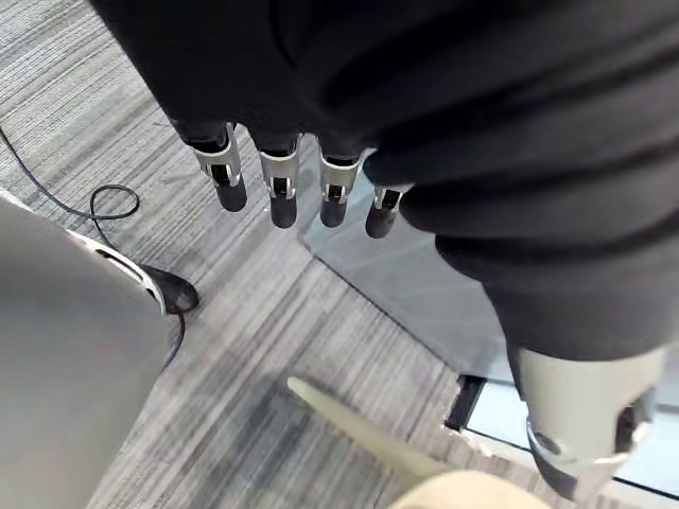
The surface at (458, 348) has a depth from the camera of 68.4 cm.
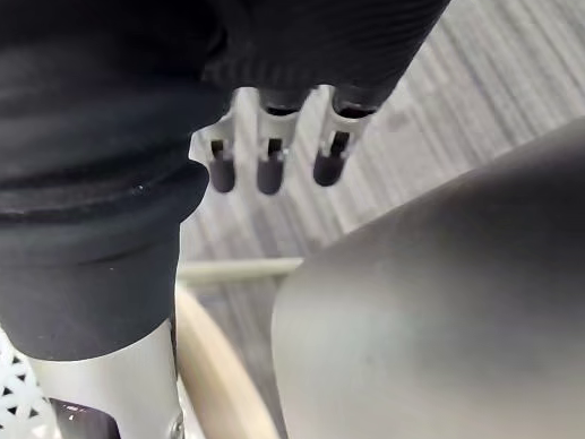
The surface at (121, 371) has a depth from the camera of 6.4 cm.
